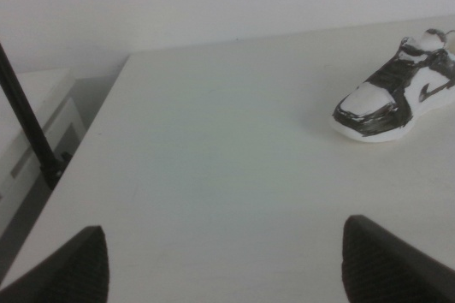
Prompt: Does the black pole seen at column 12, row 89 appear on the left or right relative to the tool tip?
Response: The answer is left.

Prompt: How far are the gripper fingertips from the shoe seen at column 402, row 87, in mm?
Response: The gap is 295 millimetres.

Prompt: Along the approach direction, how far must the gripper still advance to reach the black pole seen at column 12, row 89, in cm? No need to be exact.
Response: The black pole seen at column 12, row 89: 32 centimetres.

